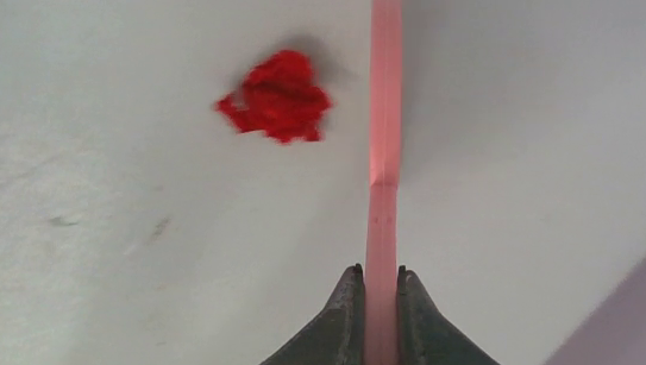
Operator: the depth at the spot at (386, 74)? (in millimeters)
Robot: 162 mm.
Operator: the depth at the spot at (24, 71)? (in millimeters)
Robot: 244 mm.
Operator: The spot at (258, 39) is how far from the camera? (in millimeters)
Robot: 250 mm.
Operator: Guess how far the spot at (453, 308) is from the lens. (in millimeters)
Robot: 354 mm.
